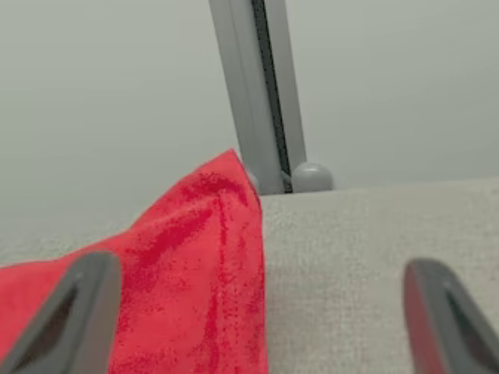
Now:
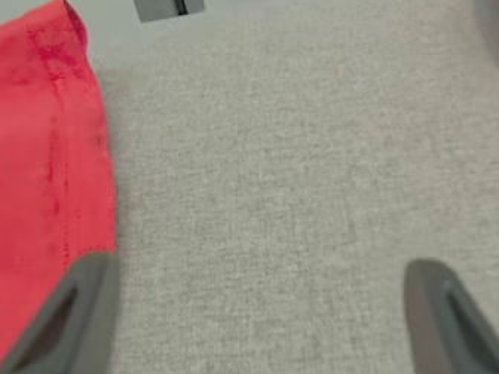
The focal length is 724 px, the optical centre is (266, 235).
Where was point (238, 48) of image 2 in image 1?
[358, 253]
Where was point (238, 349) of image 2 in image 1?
out of view
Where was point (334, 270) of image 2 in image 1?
out of view
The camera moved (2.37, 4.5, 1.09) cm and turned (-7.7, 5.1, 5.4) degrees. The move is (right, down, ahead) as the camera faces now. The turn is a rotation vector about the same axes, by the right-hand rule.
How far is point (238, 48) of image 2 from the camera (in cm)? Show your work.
Same point in image 1: (358, 253)
Lens distortion: small
Corrected for the turn = (358, 253) rotated by (7.7, -5.1, -5.4) degrees = (290, 150)
Shift in y = 150 − 48 = 102 px
Pixels from centre = 150 − 235 = -85 px
Depth = (focal length × move down − pixels from centre × move ahead) / shift = (724 × 4.5 − (-85) × 1.09) / 102 = (3258 − (-92.65)) / 102 = 3350.65 / 102 = 32.8 cm
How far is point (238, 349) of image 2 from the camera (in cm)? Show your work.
Same point in image 1: out of view, so can't triangulate
Depth by eye ≈ 18.2 cm
